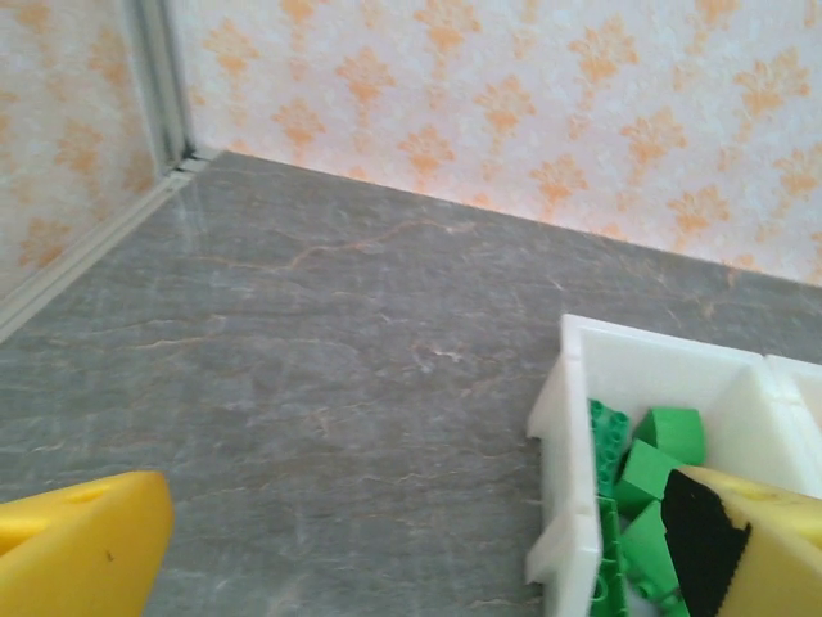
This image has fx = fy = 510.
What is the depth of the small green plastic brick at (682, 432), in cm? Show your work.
Real size ≈ 3.7 cm
Edges: (647, 415), (704, 443)
Size in the image = √((704 − 647)² + (443 − 415)²) = 64 px
Depth = focal length × real size ÷ size in the image = 510 × 3.7 ÷ 64 = 29.5 cm
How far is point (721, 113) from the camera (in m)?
0.451
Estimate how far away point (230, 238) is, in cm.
44.6
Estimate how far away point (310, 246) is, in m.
0.452
